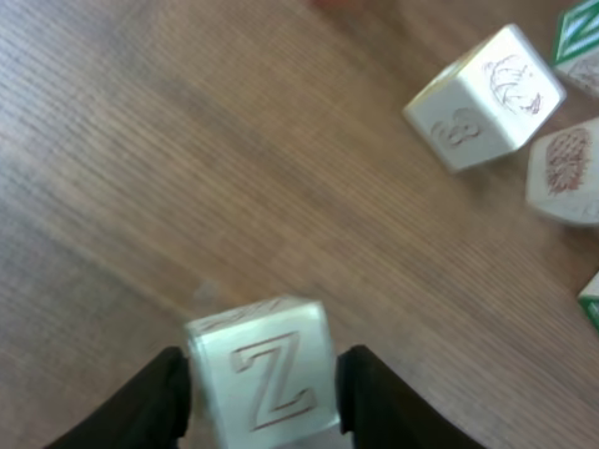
Prompt: Should a person facing the camera turn left to look at the white cube seen at 481,110?
Response: Yes

Prompt: From the camera's view, is it false that the white cube seen at 481,110 is to the right of the gripper?
Response: No

